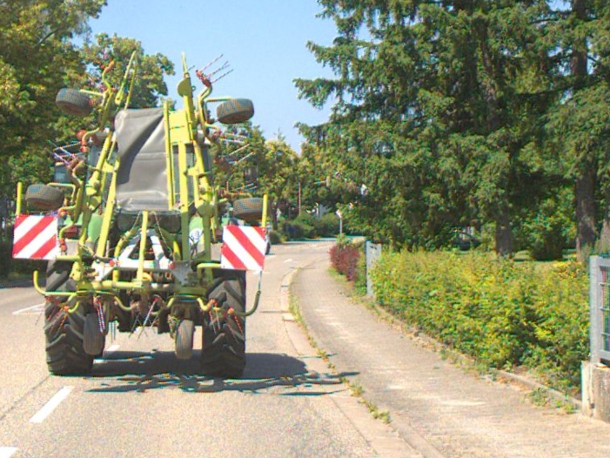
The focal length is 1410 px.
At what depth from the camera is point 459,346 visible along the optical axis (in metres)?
18.6

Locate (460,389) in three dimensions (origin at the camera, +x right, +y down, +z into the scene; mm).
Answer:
(1614, 1591, 14752)

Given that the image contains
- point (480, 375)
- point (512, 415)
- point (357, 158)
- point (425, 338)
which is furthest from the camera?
point (357, 158)

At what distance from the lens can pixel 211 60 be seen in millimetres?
14813

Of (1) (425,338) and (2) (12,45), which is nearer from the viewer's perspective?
(1) (425,338)

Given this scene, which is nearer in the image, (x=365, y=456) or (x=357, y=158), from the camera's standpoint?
(x=365, y=456)

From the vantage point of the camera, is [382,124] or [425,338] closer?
[425,338]

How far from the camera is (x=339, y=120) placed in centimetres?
3880

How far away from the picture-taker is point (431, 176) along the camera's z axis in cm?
3669

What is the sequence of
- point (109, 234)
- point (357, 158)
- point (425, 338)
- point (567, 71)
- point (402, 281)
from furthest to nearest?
point (567, 71)
point (357, 158)
point (402, 281)
point (425, 338)
point (109, 234)

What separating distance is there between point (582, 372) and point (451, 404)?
1.28 metres

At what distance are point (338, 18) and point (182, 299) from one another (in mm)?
26441

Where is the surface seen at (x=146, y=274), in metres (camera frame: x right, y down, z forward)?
(-1.60, 0.44, 14.05)

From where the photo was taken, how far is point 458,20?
3658 cm

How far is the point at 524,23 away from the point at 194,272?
24.1 m

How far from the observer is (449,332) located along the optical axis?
19.4 meters

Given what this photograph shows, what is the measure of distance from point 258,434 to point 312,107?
26.6m

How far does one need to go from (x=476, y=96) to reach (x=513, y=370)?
22.2 metres

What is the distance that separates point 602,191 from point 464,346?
83.8 feet

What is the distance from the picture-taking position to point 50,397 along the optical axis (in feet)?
45.5

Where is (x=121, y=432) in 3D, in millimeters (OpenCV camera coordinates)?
(-1521, 1608, 11555)

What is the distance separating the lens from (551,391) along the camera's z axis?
13.7m

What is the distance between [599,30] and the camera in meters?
36.2
